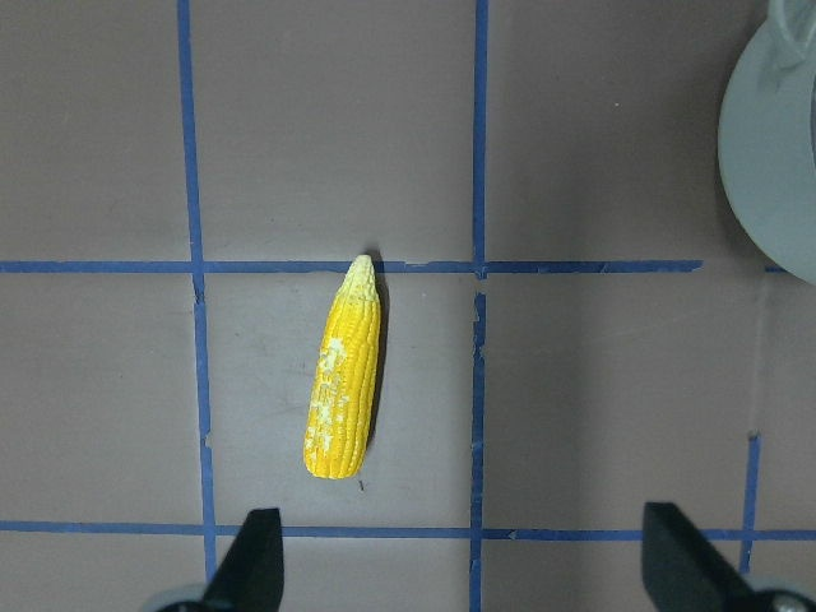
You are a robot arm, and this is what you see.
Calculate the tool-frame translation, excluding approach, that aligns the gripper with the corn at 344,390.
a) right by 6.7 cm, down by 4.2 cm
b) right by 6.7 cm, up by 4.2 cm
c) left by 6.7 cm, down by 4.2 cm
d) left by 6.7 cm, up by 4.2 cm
c

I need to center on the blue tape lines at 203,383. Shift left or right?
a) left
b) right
a

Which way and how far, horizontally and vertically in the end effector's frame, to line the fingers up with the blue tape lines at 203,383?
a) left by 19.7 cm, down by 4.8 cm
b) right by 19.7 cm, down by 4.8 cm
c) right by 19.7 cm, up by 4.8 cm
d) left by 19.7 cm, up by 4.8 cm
a

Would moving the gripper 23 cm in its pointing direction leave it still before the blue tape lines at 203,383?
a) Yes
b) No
a

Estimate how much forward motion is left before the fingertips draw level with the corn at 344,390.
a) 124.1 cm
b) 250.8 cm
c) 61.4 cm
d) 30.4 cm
d

